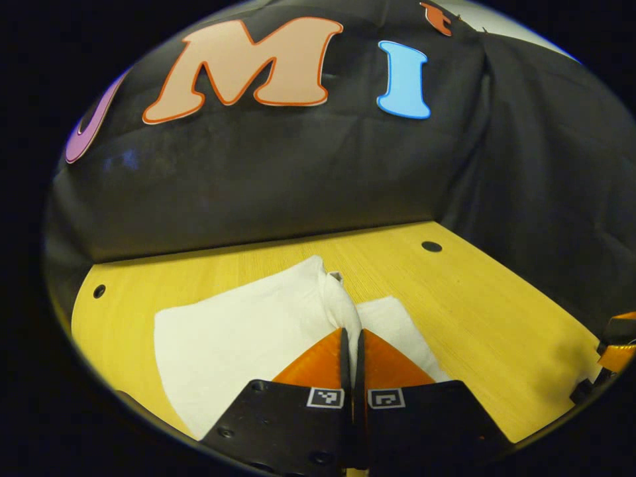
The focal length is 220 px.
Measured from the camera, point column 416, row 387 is 0.058 m away.
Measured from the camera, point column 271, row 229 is 0.434 m away.
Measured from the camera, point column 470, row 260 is 0.404 m away.
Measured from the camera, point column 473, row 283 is 0.332 m away.
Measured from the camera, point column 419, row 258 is 0.426 m away.
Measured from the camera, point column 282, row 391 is 0.063 m away.
